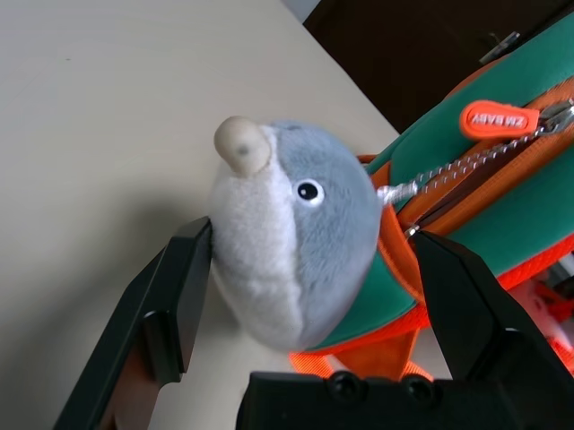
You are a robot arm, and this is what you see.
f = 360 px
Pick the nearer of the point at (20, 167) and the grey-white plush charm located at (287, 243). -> That would be the grey-white plush charm located at (287, 243).
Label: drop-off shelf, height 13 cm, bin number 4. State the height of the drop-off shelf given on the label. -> The drop-off shelf height is 13 cm.
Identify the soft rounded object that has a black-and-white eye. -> It is a small plush animal charm.
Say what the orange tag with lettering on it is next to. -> The orange tag is next to the zipper of the green and orange case.
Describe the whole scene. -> A grey and white plush charm hangs by a beaded chain from a green and orange zippered case on a pale surface. Black gripper parts reach in from the bottom of the view, on either side of the plush. A dark brown area is visible in the upper right.
